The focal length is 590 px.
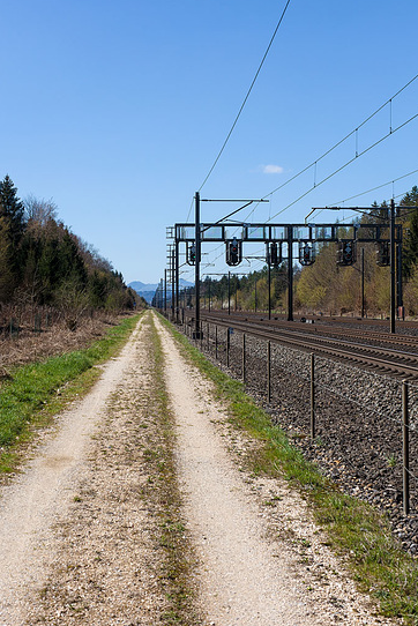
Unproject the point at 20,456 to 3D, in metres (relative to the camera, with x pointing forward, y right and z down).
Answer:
(9.28, -2.97, 2.26)

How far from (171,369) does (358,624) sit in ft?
57.2

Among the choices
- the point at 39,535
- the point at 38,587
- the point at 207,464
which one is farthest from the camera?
the point at 207,464

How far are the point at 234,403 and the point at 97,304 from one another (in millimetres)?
53029

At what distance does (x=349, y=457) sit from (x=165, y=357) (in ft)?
57.5

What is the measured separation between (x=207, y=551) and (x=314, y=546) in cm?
107

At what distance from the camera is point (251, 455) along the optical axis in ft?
31.0

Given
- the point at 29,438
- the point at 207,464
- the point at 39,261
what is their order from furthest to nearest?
the point at 39,261, the point at 29,438, the point at 207,464

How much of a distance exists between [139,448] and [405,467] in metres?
4.60

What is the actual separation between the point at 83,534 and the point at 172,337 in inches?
1398

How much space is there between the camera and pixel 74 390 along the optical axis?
1618cm

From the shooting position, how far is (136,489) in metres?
7.68

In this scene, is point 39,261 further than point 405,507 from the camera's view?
Yes

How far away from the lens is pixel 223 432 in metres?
11.2

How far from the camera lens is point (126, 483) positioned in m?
7.93

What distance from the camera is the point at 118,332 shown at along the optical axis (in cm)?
4682

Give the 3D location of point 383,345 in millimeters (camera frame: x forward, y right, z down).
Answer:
(24368, 7261, 1365)

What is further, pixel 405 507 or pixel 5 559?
pixel 405 507

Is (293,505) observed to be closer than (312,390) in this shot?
Yes

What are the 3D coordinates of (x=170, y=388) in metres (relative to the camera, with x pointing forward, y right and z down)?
(16.77, -1.10, 2.15)

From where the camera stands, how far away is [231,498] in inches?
290

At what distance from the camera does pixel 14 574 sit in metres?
5.16

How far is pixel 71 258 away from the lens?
68739mm
